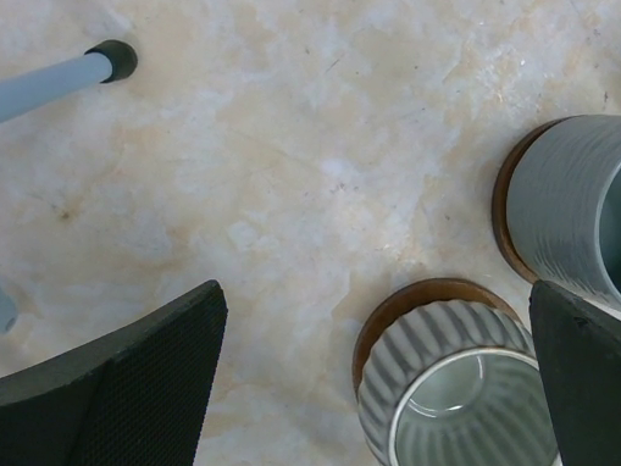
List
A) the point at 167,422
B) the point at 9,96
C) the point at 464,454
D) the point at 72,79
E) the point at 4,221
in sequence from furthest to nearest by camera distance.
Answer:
1. the point at 4,221
2. the point at 464,454
3. the point at 72,79
4. the point at 9,96
5. the point at 167,422

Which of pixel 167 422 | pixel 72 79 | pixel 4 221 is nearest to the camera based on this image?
pixel 167 422

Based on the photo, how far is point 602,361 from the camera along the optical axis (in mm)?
97

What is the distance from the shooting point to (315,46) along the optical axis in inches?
11.55

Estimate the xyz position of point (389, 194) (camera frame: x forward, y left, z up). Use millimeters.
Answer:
(303, -47, 22)

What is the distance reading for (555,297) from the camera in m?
0.125

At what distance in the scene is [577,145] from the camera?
0.237 meters

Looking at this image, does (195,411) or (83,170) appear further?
(83,170)

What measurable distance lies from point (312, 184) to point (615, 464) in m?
0.228

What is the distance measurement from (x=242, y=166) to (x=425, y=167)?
0.342ft

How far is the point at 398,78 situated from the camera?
11.64 inches

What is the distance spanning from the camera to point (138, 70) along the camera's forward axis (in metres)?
0.294

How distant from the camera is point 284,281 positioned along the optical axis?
1.012 feet

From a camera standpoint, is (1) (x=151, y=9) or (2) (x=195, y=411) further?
(1) (x=151, y=9)

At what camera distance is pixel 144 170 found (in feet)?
0.985

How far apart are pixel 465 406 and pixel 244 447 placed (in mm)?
133

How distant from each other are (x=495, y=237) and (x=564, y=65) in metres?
0.110

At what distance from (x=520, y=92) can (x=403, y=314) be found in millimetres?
148

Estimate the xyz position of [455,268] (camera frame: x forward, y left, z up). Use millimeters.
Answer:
(309, -88, -22)

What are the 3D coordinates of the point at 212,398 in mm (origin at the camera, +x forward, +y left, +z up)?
(316, 55, -96)

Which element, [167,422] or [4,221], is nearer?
[167,422]

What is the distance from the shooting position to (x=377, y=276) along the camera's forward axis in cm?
30.9

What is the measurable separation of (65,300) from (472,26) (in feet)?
0.906
